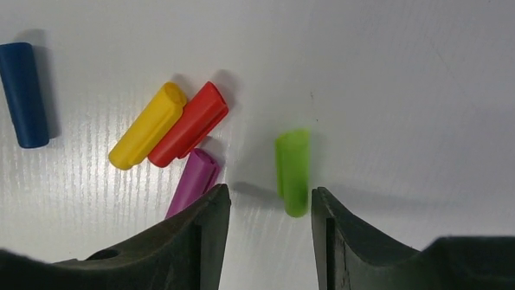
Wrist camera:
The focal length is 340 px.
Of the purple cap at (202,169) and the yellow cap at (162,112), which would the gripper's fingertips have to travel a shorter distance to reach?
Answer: The purple cap.
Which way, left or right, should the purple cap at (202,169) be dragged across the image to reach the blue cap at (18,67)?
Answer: Left.
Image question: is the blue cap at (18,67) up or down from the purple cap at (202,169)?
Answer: Up.
